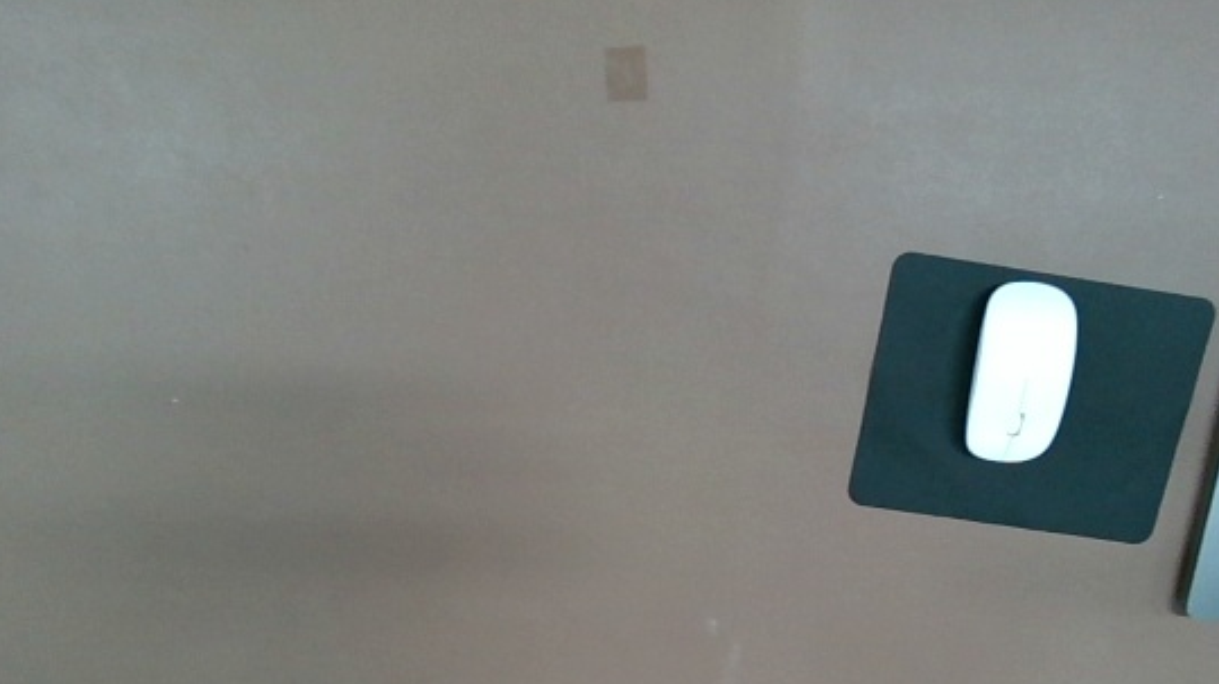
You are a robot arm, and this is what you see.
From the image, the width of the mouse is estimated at 0.059 m.
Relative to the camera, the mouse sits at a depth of 0.525 m.
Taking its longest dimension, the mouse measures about 0.111 m.
